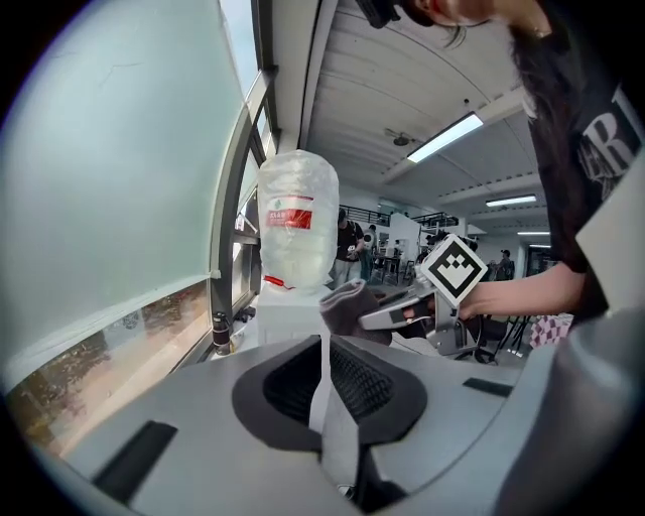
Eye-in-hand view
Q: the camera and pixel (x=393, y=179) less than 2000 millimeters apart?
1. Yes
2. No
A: 2
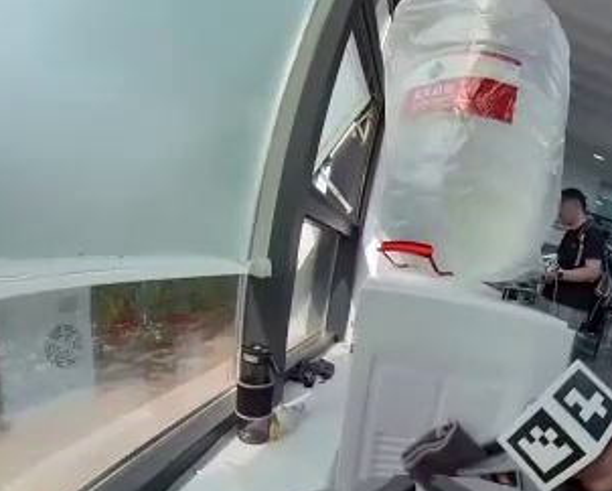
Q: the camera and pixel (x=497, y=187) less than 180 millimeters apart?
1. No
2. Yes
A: 1
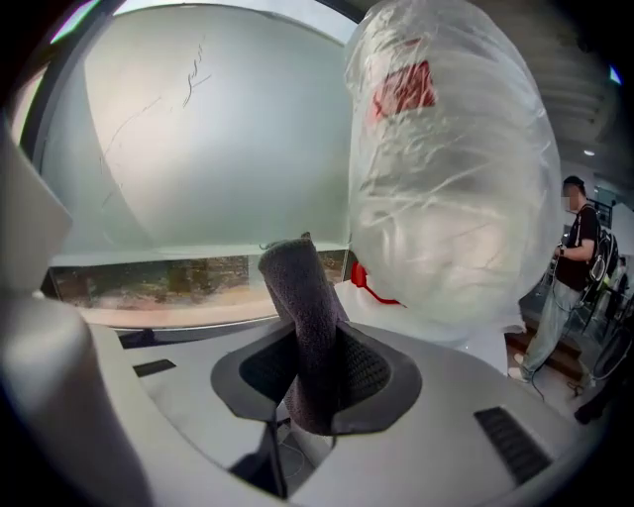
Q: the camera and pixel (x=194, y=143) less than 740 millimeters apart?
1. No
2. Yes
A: 2
